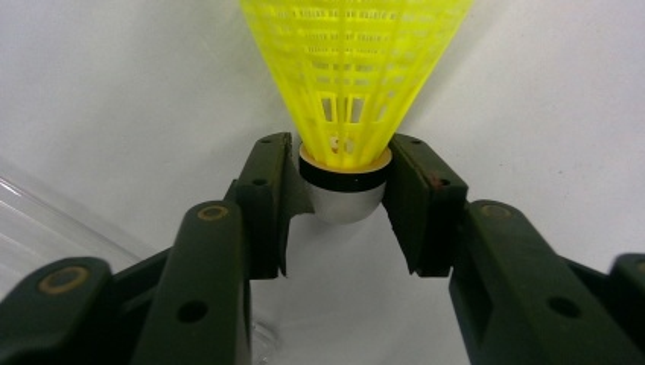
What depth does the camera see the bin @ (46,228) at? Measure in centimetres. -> 11.1
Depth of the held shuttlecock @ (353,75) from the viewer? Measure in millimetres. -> 72
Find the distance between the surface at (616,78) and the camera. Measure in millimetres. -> 111
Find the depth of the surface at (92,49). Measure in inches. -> 3.8
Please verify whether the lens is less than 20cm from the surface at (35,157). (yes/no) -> yes
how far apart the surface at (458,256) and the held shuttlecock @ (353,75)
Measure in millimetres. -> 48
